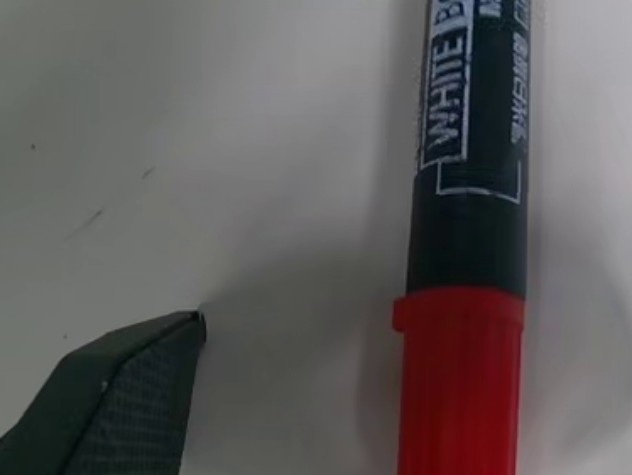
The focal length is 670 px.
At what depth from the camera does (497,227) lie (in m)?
0.096

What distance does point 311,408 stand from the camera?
10.0 centimetres

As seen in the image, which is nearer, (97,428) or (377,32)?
(97,428)

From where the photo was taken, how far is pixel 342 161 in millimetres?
111

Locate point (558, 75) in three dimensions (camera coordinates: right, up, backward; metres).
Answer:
(0.042, 0.028, -0.114)

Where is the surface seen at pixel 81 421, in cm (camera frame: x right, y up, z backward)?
(-2.3, -1.8, -6.6)

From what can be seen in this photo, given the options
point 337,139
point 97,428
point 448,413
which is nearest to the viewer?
point 97,428

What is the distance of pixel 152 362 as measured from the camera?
8.2 cm

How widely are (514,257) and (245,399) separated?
0.045 meters

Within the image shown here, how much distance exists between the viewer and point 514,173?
0.329ft

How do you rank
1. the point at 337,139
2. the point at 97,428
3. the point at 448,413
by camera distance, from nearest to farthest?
1. the point at 97,428
2. the point at 448,413
3. the point at 337,139

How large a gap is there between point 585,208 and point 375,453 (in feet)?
0.170

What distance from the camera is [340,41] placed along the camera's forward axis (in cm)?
11.7

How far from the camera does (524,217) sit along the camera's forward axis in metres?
0.101

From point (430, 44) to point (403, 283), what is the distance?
0.129ft

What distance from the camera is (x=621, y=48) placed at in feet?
0.380

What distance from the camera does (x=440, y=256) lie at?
0.315 ft

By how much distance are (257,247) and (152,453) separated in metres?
0.037

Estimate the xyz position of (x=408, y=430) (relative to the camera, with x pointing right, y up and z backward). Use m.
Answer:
(0.013, -0.027, -0.091)

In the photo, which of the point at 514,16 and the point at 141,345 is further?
the point at 514,16

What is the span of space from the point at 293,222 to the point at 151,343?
3.4 cm

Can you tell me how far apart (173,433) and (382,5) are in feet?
0.264

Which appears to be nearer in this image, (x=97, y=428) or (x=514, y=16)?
(x=97, y=428)
